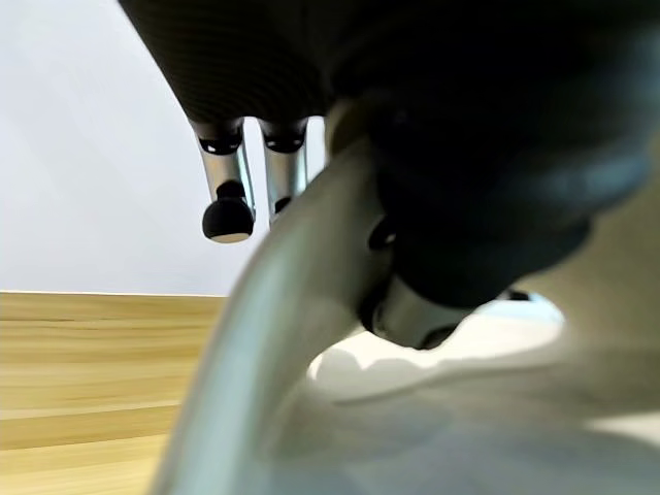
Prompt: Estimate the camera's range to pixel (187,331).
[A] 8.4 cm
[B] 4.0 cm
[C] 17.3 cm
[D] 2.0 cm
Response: C

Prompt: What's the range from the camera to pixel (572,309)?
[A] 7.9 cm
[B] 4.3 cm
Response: A

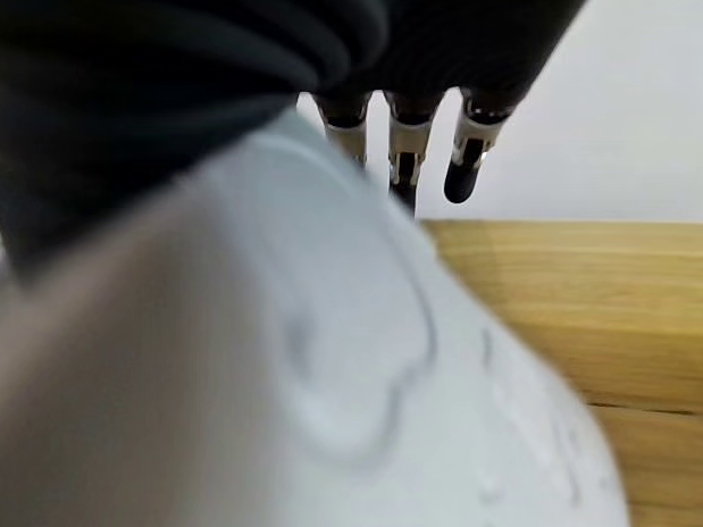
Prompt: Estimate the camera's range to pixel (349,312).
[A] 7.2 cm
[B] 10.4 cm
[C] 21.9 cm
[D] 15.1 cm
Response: A

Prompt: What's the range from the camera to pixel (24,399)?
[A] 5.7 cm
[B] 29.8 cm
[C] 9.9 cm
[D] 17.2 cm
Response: A

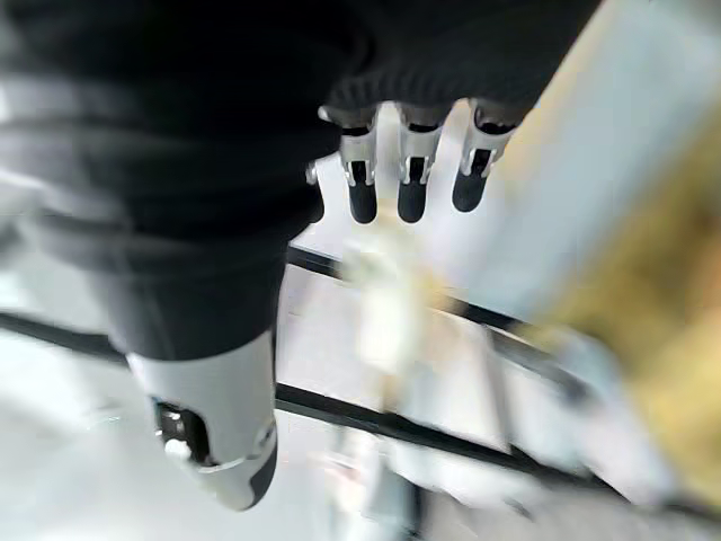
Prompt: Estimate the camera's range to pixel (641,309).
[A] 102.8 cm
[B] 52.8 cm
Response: B

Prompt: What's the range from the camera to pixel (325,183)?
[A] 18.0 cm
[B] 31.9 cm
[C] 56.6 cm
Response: C

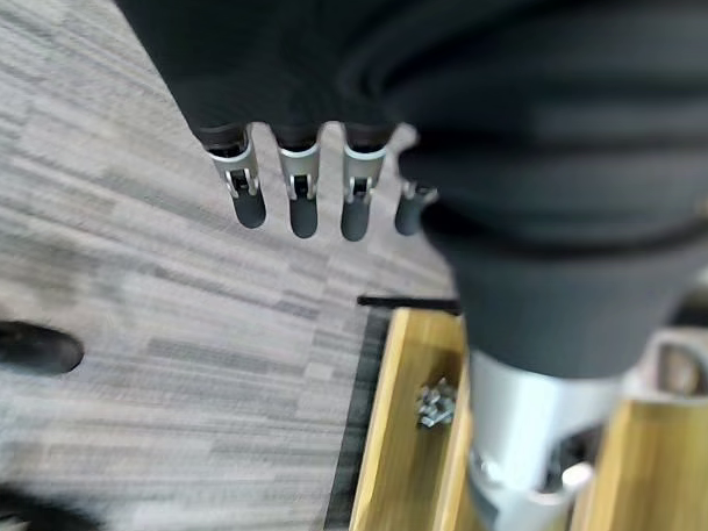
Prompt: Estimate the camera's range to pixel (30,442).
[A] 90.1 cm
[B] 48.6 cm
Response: B

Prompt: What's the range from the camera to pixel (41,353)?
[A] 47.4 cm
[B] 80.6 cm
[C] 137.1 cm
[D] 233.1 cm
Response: A

